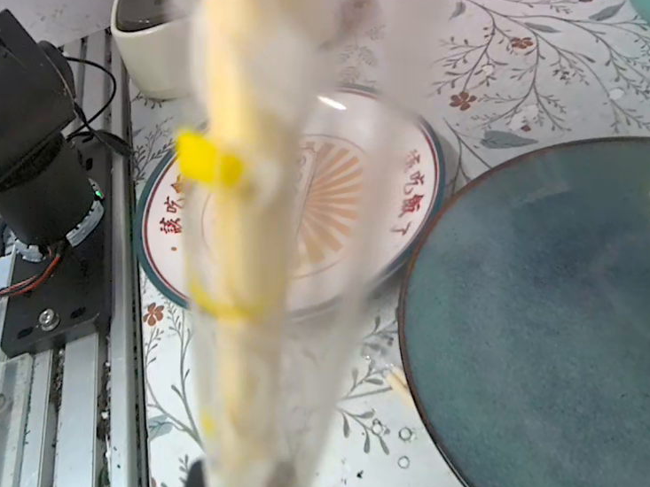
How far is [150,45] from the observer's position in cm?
46.6

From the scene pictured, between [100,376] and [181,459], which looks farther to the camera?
[100,376]

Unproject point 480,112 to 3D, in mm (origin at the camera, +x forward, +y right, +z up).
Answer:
(423, 104, 87)

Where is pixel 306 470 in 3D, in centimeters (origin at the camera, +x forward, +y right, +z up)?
(25.8, -1.0, -8.5)

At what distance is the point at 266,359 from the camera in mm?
67

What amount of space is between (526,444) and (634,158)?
15.9cm

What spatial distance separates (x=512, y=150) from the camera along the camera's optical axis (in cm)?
39.3

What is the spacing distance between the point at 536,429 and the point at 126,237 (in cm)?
27.6

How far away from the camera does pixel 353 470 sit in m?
0.284

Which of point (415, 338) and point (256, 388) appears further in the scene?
point (415, 338)

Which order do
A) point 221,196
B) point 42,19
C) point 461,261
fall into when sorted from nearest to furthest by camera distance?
1. point 221,196
2. point 461,261
3. point 42,19

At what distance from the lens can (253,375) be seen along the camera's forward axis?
67mm

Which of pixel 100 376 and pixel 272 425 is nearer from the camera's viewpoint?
pixel 272 425

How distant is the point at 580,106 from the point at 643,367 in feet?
0.602

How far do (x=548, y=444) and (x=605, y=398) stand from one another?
0.033m

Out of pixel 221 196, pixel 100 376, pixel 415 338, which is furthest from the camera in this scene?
pixel 100 376

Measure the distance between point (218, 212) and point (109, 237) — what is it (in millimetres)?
369

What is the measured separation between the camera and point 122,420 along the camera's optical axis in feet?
1.052

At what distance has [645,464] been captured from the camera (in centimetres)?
25.8

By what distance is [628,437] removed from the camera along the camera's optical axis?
26.6 cm

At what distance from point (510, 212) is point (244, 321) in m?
0.288

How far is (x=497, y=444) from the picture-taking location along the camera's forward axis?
26.5 centimetres

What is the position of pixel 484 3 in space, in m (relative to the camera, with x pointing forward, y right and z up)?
(0.512, 0.133, 0.193)
